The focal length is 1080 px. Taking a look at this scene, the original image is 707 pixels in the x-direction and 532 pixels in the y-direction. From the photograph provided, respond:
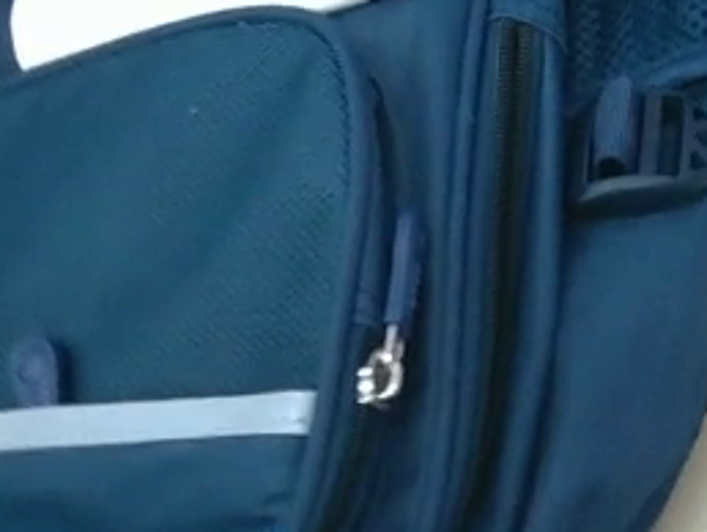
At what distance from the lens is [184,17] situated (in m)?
0.28

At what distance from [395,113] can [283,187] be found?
32mm

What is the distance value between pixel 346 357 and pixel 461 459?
1.29 inches

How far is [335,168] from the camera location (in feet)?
0.78

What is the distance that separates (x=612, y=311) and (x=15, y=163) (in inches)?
6.19

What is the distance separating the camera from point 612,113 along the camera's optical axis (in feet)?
0.85

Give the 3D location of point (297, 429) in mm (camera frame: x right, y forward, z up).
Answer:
(-11, 223, -33)

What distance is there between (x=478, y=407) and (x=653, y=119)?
0.273 feet

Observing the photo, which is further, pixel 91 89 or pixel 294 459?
pixel 91 89

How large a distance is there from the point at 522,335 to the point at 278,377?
0.06 metres

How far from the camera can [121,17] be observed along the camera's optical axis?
0.31m

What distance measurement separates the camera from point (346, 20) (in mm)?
271

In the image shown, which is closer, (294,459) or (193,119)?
(294,459)

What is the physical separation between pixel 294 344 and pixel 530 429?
2.19 inches

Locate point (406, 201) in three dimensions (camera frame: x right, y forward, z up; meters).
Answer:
(0.012, 0.245, 0.014)

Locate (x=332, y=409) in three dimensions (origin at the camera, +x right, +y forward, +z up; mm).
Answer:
(-4, 221, -29)

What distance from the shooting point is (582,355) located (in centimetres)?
24.5

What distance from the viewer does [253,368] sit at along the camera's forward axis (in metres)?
0.23

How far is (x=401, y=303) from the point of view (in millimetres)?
231

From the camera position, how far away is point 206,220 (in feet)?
0.83
